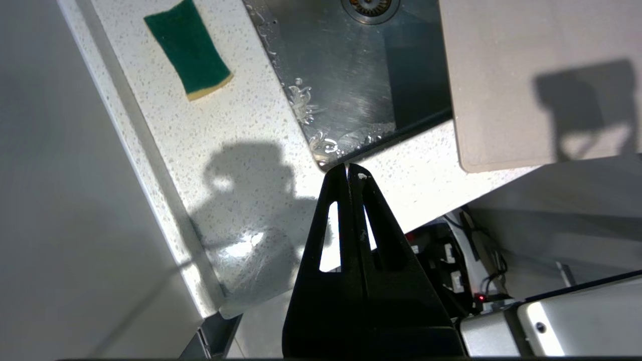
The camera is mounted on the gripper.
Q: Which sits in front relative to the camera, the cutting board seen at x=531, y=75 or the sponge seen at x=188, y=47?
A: The sponge
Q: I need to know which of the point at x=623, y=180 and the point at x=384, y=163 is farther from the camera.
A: The point at x=623, y=180
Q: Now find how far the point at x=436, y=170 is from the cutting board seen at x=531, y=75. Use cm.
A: 17.4 cm
